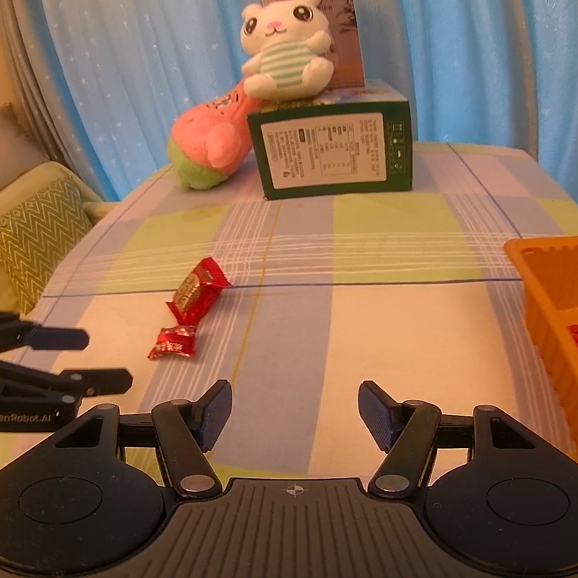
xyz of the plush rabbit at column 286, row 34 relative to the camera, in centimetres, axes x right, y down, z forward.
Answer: (-0.8, -34.4, 31.8)
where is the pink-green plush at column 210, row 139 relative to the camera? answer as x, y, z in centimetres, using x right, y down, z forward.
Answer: (-12.4, -25.1, 44.3)
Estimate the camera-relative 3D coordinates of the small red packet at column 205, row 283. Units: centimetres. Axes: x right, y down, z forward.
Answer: (-7.8, -2.1, 29.0)
